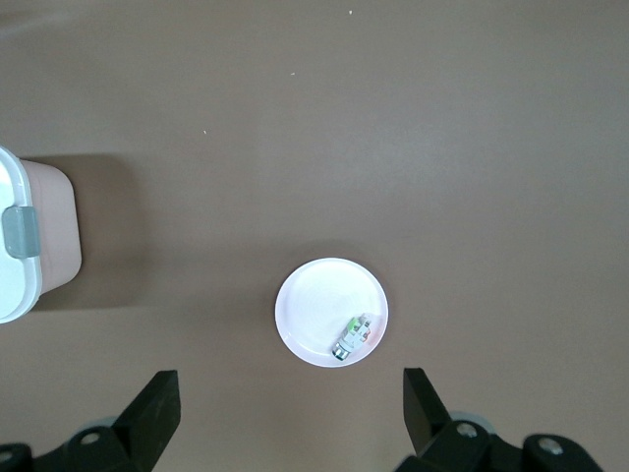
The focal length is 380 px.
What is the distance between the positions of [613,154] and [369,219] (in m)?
0.396

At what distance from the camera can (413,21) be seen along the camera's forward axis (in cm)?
57.7

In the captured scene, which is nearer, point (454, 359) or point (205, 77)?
point (205, 77)

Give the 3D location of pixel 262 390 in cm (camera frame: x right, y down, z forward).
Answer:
(-9.3, 26.5, 65.5)

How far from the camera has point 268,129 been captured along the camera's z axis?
60.2cm

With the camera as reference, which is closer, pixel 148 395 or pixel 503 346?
pixel 148 395

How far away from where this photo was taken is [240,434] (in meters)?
0.666

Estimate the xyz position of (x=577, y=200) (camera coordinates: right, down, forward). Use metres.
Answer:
(0.416, -0.060, 0.602)

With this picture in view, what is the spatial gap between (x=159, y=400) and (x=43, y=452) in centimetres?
77.7

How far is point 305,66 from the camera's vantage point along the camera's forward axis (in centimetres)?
58.9

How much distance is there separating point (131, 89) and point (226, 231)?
27.0 cm

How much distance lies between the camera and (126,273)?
0.636 metres

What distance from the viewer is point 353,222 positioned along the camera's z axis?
0.617 meters

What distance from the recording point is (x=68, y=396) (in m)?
0.667

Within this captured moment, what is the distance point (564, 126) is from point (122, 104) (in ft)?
2.295

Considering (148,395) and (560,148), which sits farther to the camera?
(560,148)

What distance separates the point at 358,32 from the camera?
1.906ft
